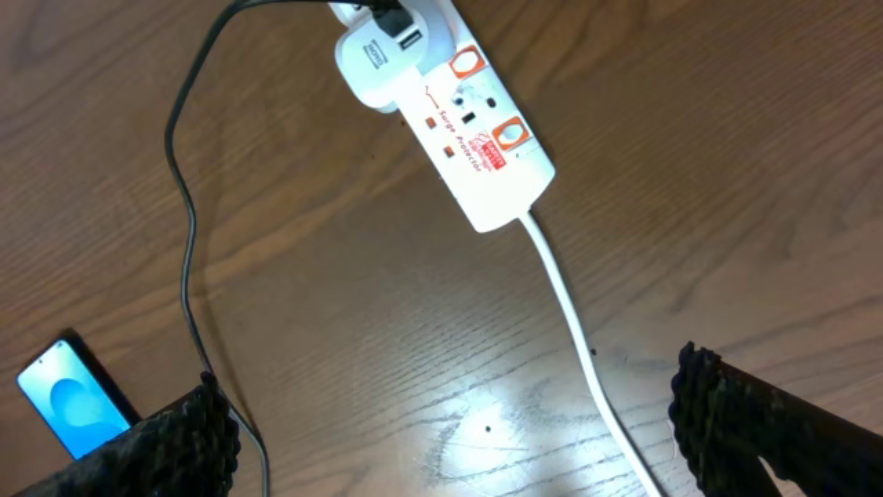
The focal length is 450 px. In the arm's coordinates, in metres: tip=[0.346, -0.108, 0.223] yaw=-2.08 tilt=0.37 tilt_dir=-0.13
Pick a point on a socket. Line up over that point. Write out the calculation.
Socket: pixel (476, 138)
Going straight down, the gripper lands at: (484, 268)
Offset right in the image: about -0.005 m
Offset up in the image: about 0.088 m
Image right, in the arm's axes = (cos(yaw), sin(yaw)) = (cos(-2.08), sin(-2.08)) = (-0.487, -0.873)
Image up, in the arm's axes = (-sin(yaw), cos(yaw)) = (0.873, -0.487)
Move = offset right * image right + offset up * image up = -0.005 * (-0.487, -0.873) + 0.088 * (0.873, -0.487) = (0.079, -0.038) m
Goal = tip + move = (0.346, -0.108) + (0.079, -0.038) = (0.425, -0.146) m
Length of the move = sqrt(0.079^2 + (-0.038)^2) = 0.088 m
Already lined up (within 0.02 m)? 0.088 >= 0.02, so no
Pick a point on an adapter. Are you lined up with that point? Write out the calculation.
Adapter: pixel (378, 61)
Going straight down, the gripper lands at: (484, 268)
Offset right in the image: about -0.060 m
Offset up in the image: about 0.127 m
Image right, in the arm's axes = (cos(yaw), sin(yaw)) = (cos(-2.08), sin(-2.08)) = (-0.487, -0.873)
Image up, in the arm's axes = (-sin(yaw), cos(yaw)) = (0.873, -0.487)
Move = offset right * image right + offset up * image up = -0.060 * (-0.487, -0.873) + 0.127 * (0.873, -0.487) = (0.140, -0.009) m
Goal = tip + move = (0.346, -0.108) + (0.140, -0.009) = (0.486, -0.117) m
Length of the move = sqrt(0.140^2 + (-0.009)^2) = 0.140 m
Lined up (within 0.02 m)? 0.140 >= 0.02, so no
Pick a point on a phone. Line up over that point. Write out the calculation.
Phone: pixel (69, 401)
Going straight down, the gripper lands at: (484, 268)
Offset right in the image: about -0.358 m
Offset up in the image: about -0.126 m
Image right, in the arm's axes = (cos(yaw), sin(yaw)) = (cos(-2.08), sin(-2.08)) = (-0.487, -0.873)
Image up, in the arm's axes = (-sin(yaw), cos(yaw)) = (0.873, -0.487)
Move = offset right * image right + offset up * image up = -0.358 * (-0.487, -0.873) + (-0.126) * (0.873, -0.487) = (0.064, 0.374) m
Goal = tip + move = (0.346, -0.108) + (0.064, 0.374) = (0.410, 0.266) m
Length of the move = sqrt(0.064^2 + 0.374^2) = 0.379 m
Already lined up (within 0.02 m)? 0.379 >= 0.02, so no
